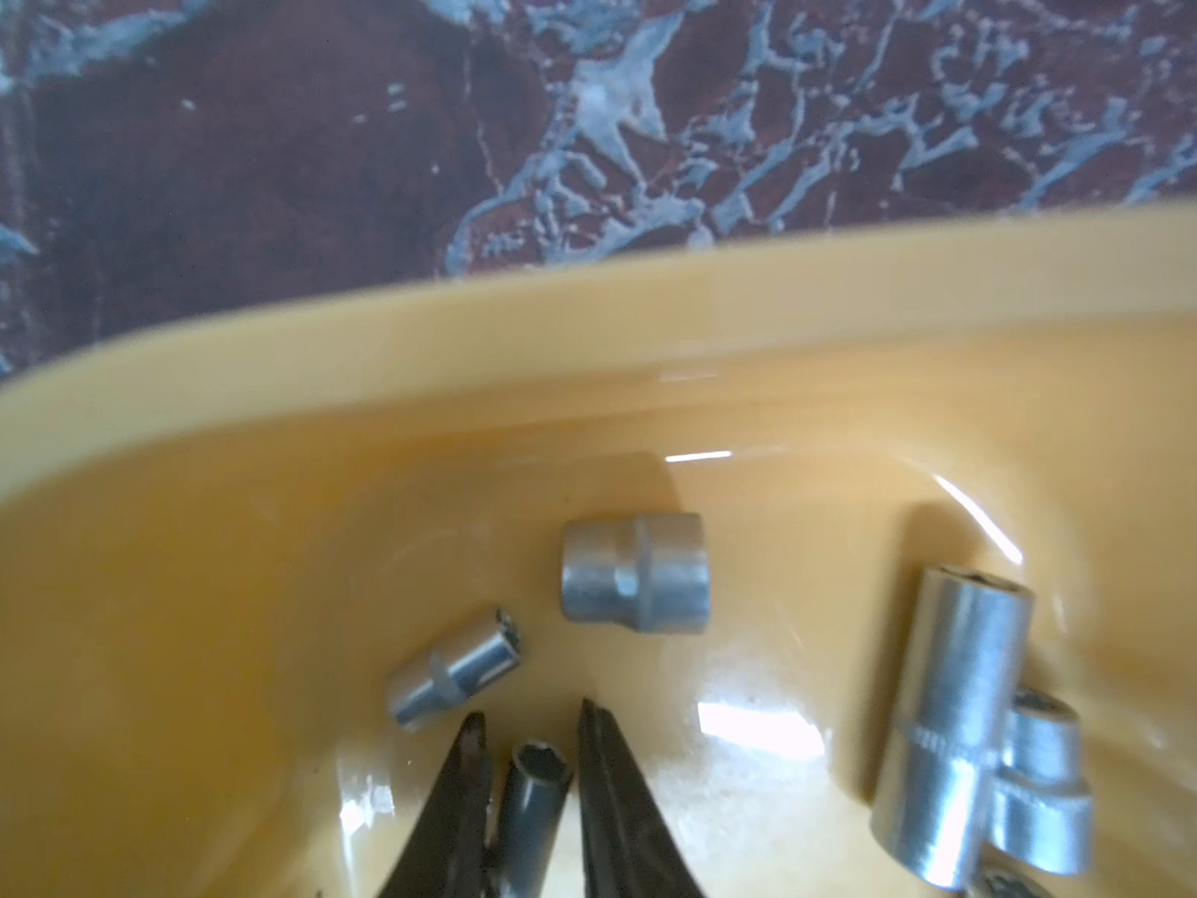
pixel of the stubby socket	(636, 572)
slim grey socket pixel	(530, 808)
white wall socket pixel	not in view
